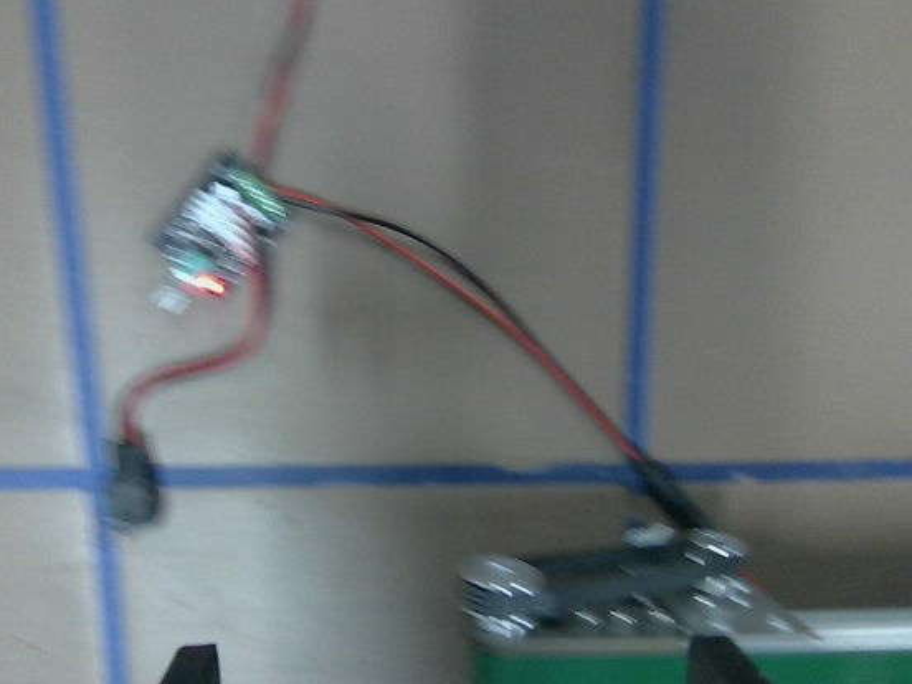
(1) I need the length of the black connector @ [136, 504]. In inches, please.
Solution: 1.4 in
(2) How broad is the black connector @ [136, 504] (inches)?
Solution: 0.7 in
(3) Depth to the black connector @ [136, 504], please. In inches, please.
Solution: 12.7 in
